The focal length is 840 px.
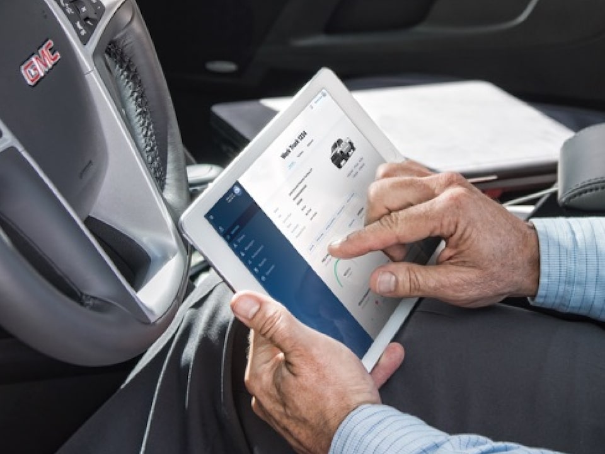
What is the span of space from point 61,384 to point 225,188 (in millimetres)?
271

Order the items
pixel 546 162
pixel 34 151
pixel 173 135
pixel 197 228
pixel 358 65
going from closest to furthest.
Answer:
pixel 34 151 → pixel 197 228 → pixel 173 135 → pixel 546 162 → pixel 358 65

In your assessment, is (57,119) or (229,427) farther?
(229,427)

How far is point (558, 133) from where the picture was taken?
4.07 feet

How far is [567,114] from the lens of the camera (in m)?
1.33

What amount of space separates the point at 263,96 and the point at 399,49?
29 centimetres

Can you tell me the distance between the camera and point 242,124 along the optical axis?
4.01 feet

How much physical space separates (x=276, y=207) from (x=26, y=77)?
238 millimetres

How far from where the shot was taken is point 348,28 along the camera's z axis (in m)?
1.67

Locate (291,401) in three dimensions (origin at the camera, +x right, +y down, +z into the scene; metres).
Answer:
(-0.01, 0.15, 0.70)

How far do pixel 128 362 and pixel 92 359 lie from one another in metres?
0.21

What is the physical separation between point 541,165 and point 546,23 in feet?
1.80

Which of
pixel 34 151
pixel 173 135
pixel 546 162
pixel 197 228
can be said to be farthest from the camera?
pixel 546 162

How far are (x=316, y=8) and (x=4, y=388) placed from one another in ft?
3.50

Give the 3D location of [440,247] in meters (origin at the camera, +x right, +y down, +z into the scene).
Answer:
(0.14, 0.02, 0.86)

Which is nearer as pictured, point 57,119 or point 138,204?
point 57,119

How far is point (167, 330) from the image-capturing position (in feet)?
2.49

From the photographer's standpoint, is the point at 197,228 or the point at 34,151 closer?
the point at 34,151

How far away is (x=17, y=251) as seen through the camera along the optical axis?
53 centimetres

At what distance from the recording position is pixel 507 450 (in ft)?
2.14

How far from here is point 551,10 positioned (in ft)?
5.24

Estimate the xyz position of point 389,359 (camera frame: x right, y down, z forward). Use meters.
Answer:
(0.08, 0.12, 0.76)

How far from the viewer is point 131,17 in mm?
785
